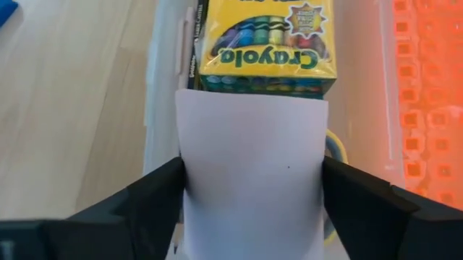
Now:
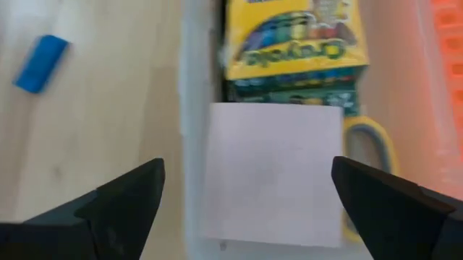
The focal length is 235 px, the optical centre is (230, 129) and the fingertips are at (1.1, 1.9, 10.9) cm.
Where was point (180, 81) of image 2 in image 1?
[148, 68]
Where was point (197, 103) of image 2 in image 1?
[165, 96]
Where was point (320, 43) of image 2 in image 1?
[295, 51]
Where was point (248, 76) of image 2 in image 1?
[221, 73]
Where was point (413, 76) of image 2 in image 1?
[372, 96]
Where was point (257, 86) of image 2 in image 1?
[228, 84]
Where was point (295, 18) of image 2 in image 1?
[273, 23]
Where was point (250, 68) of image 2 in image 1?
[224, 65]
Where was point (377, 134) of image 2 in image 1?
[336, 147]
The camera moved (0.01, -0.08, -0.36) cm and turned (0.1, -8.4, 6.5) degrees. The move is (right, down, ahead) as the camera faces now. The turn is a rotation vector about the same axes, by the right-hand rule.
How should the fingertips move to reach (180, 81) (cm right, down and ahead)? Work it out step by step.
Same point in image 1: (148, 68)
Lens distortion: small
With the camera's turn undone = (148, 68) rotated by (-0.1, 8.4, -6.5) degrees = (179, 78)
Disparity in y = 78 - 81 = -3 px, too small to triangulate
Estimated depth ≈ 17.1 cm
Right of the camera = (x - centre x) · depth / focal length = (180 - 230) · 17.1 / 235 = -3.6 cm
Down from the camera = (y - centre y) · depth / focal length = (81 - 129) · 17.1 / 235 = -3.5 cm
Offset = (right, down, depth) - fingertips = (-3.6, -3.5, 17.1) - (1.1, 1.9, 10.9) = (-4.7, -5.4, 6.2) cm
Between the fingers? no
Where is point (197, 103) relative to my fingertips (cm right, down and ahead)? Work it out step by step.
Same point in image 1: (165, 96)
Lens distortion: small
With the camera's turn undone = (165, 96) rotated by (-0.1, 8.4, -6.5) degrees = (198, 103)
Disparity in x = 198 - 197 = 1 px, too small to triangulate
Estimated depth ≈ 15.6 cm
Right of the camera = (x - centre x) · depth / focal length = (197 - 230) · 15.6 / 235 = -2.2 cm
Down from the camera = (y - centre y) · depth / focal length = (103 - 129) · 15.6 / 235 = -1.7 cm
Offset = (right, down, depth) - fingertips = (-2.2, -1.7, 15.6) - (1.1, 1.9, 10.9) = (-3.3, -3.6, 4.7) cm
Between the fingers? no
